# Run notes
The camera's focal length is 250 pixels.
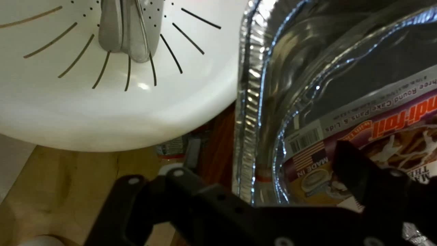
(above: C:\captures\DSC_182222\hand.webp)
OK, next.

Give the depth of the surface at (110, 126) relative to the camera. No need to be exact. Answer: Approximately 19 cm.
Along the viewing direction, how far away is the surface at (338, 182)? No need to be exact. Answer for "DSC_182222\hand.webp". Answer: Approximately 24 cm.
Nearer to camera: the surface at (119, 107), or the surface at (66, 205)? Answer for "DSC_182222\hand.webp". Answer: The surface at (119, 107).
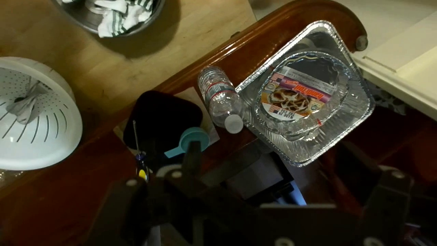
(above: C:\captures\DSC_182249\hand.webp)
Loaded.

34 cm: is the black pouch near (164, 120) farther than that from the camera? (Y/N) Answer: Y.
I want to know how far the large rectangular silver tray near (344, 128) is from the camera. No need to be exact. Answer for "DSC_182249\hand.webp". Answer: Approximately 66 cm.
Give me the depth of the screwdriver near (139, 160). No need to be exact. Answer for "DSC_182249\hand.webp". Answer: Approximately 61 cm.
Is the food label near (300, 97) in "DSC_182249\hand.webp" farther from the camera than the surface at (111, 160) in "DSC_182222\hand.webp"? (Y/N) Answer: Y.
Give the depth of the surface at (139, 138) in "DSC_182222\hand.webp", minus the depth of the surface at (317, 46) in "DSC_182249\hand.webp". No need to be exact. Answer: -36 cm.
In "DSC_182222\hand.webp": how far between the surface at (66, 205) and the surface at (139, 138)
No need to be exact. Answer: Approximately 28 cm.
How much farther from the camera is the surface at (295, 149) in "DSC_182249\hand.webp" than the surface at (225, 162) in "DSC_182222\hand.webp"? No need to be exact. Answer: 45 cm.
